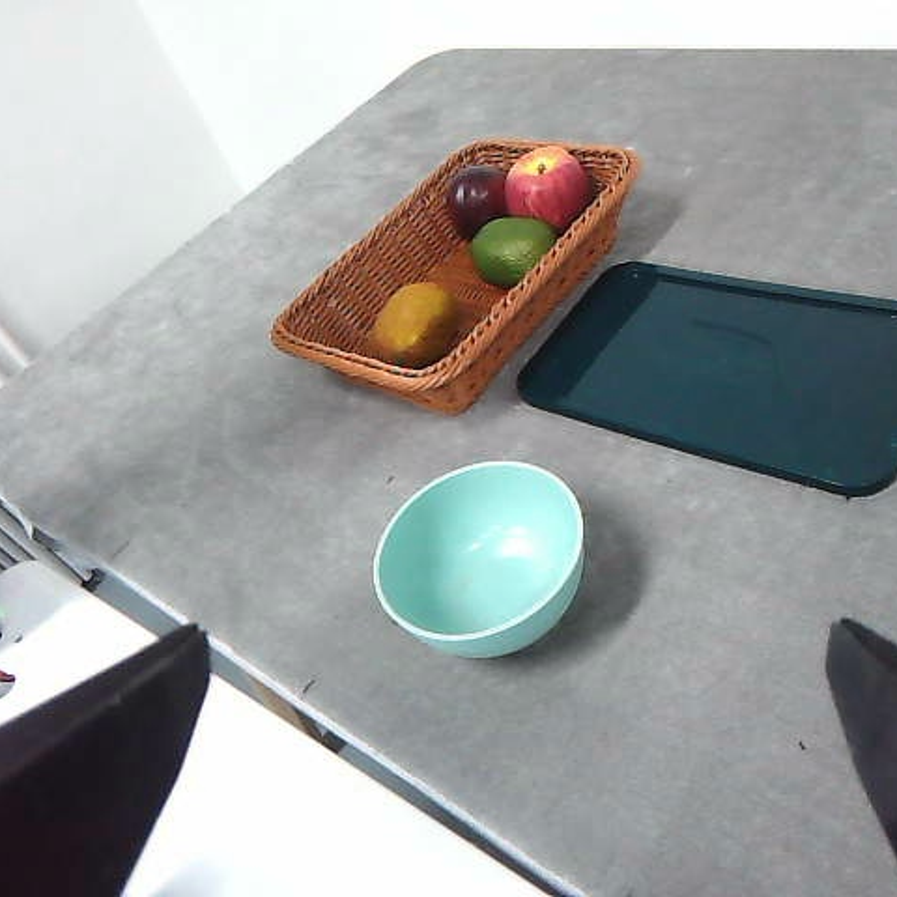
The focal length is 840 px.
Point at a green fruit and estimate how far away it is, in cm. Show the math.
Position in the image: (511, 249)
Edge pixels: (480, 276), (533, 219)
Apparent span = √((533 - 480)² + (276 - 219)²) = 78 px
Actual span ≈ 6.2 cm
Distance from the camera = focal length × actual span / apparent span = 840 × 6.2 / 78 = 66.8 cm
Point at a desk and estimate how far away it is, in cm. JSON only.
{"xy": [802, 617], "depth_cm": 43.7}
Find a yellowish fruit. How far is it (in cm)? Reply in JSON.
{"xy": [412, 320], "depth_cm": 62.4}
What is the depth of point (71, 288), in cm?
152.3
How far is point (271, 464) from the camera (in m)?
0.64
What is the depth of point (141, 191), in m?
1.57
